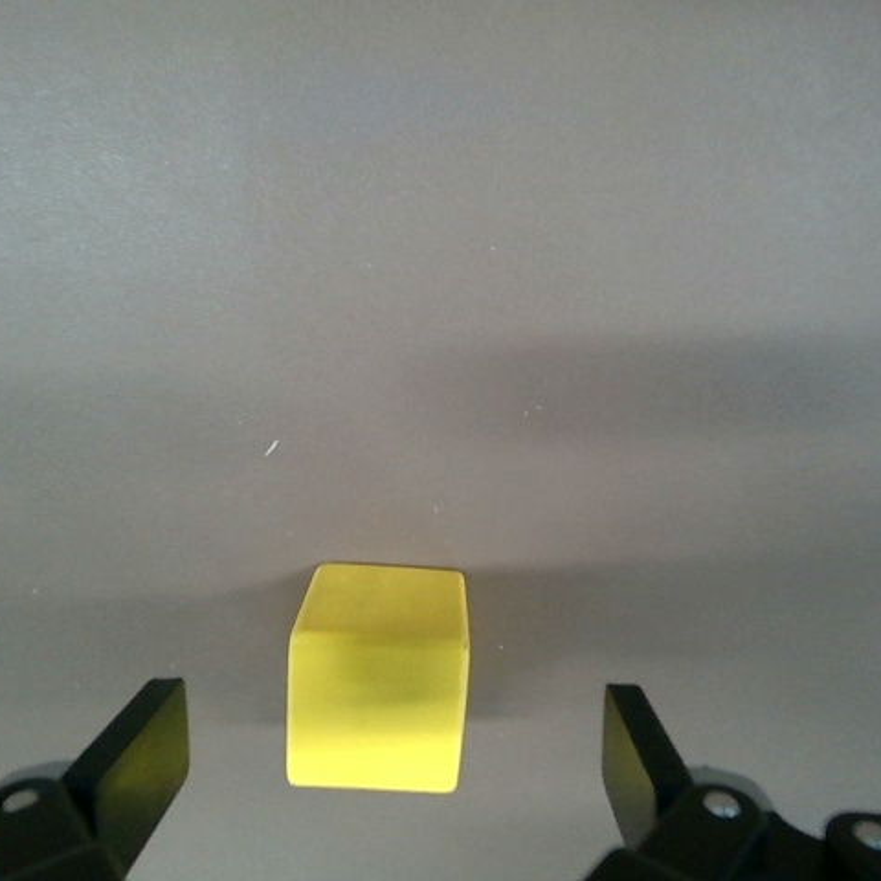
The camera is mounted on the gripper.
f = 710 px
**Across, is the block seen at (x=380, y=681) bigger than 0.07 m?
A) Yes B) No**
B)

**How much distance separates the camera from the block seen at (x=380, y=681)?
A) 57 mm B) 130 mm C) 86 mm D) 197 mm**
D)

